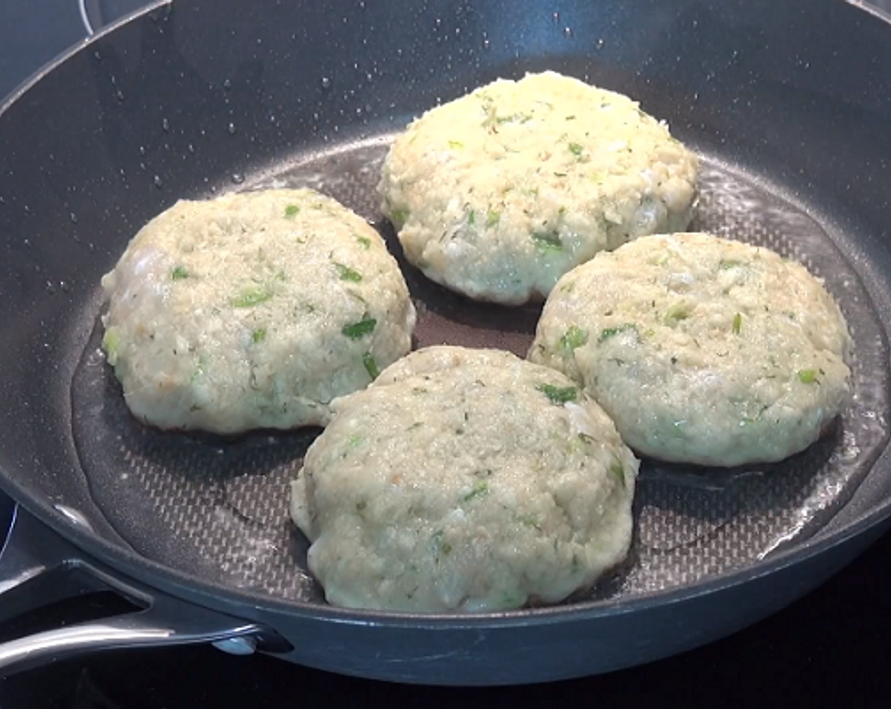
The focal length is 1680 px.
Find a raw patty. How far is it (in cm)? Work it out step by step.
Pixel: (465, 488)
Endpoints: (292, 504), (636, 469)
Size in the image = sqrt((636 - 292)^2 + (504 - 469)^2) = 346 px
True size ≈ 9.3 cm
Distance from the camera = focal length * true size / size in the image = 1680 * 9.3 / 346 = 45.2 cm
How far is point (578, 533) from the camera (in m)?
0.45
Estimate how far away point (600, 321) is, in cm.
49.5
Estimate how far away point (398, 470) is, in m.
0.45
